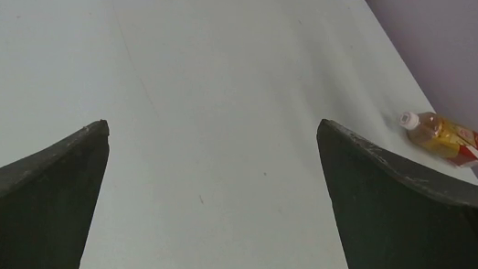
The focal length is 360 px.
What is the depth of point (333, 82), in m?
0.663
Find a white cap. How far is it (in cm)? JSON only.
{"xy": [409, 120], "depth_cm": 64.6}
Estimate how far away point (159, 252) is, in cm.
36.3
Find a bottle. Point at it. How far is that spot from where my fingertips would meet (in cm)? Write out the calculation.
Where the fingertips would meet: at (212, 126), depth ≈ 14.9 cm
Bottle: at (458, 145), depth ≈ 65.1 cm
Ahead = object depth - fingertip depth = 65.1 - 14.9 = 50.2 cm
Right of the fingertips ≈ 44.6 cm
Down from the fingertips ≈ 9.4 cm
Distance = sqrt(ahead^2 + right^2 + down^2) = sqrt(50.2^2 + 44.6^2 + 9.4^2) = 67.8 cm
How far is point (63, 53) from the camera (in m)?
0.430
